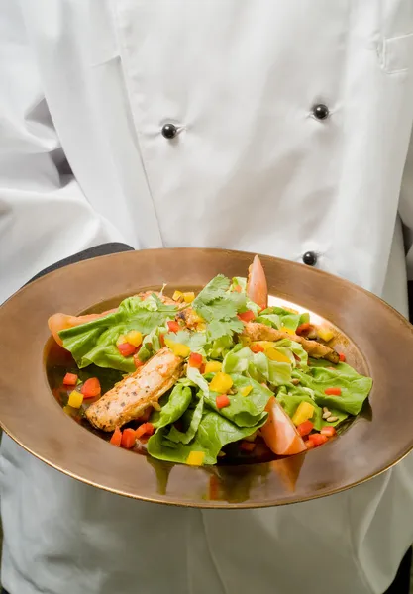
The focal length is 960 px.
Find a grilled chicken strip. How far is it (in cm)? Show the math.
Location: (136, 392)
Opposite edges: (93, 425), (181, 358)
Span in the image = √((181 − 93)² + (425 − 358)²) = 111 px
True span ≈ 7.3 cm
Depth = focal length × true span / span in the image = 960 × 7.3 / 111 = 63.1 cm
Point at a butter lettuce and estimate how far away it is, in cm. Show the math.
Location: (110, 331)
Opposite edges: (72, 355), (172, 305)
Span in the image = √((172 − 72)² + (355 − 305)²) = 112 px
True span ≈ 7.9 cm
Depth = focal length × true span / span in the image = 960 × 7.9 / 112 = 67.7 cm
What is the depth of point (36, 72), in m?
0.794
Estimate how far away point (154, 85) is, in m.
0.736
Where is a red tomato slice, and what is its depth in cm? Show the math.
Location: (70, 322)
Opposite edges: (49, 329), (116, 309)
Span in the image = √((116 − 49)² + (329 − 309)²) = 70 px
True span ≈ 4.9 cm
Depth = focal length × true span / span in the image = 960 × 4.9 / 70 = 67.2 cm
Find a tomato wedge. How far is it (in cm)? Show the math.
Location: (281, 431)
Opposite edges: (268, 400), (292, 454)
Span in the image = √((292 − 268)² + (454 − 400)²) = 59 px
True span ≈ 3.7 cm
Depth = focal length × true span / span in the image = 960 × 3.7 / 59 = 60.2 cm
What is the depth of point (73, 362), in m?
0.687
